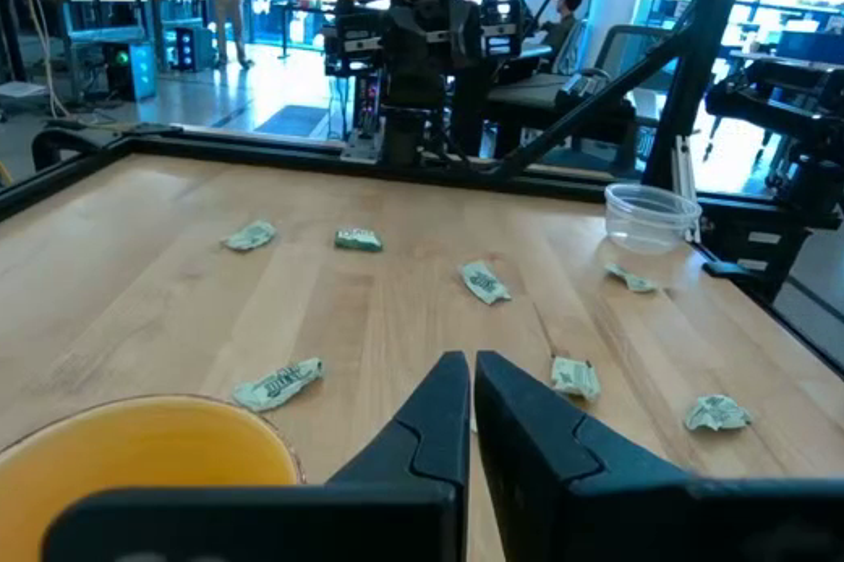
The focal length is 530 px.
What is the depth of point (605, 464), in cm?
6.1
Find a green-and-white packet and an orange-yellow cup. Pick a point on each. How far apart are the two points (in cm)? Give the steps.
Green-and-white packet: at (572, 374), depth ≈ 36.6 cm
Orange-yellow cup: at (156, 441), depth ≈ 15.8 cm
Offset across the image ≈ 18.9 cm
Depth offset = 36.6 - 15.8 = 20.8 cm
Total distance = sqrt(offset across the image^2 + depth offset^2) = sqrt(18.9^2 + 20.8^2) = 28.1 cm
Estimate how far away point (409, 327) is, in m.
0.40
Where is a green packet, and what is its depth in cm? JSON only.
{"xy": [353, 238], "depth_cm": 52.0}
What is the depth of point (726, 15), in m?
0.61
